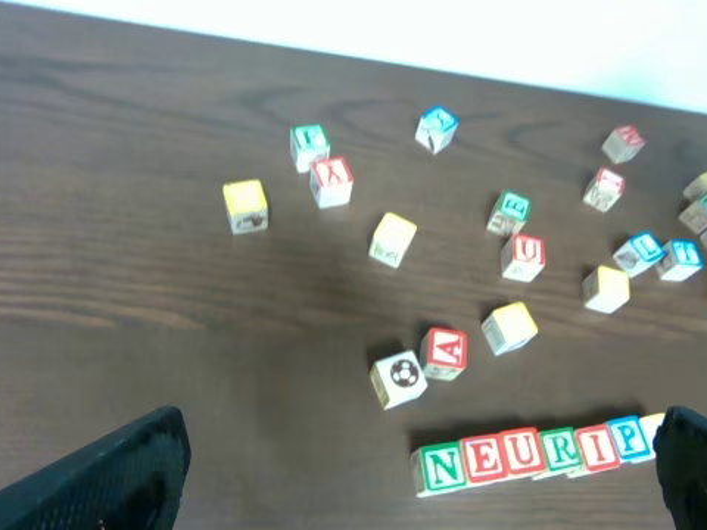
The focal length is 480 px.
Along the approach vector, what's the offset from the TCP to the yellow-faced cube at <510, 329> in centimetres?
approximately 25.4 cm
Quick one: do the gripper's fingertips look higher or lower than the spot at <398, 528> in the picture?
higher
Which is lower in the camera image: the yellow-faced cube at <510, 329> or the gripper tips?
the gripper tips
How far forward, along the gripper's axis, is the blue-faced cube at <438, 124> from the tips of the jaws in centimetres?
approximately 43.4 cm
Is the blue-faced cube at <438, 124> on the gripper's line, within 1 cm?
no
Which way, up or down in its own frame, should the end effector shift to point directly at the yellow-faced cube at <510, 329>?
down
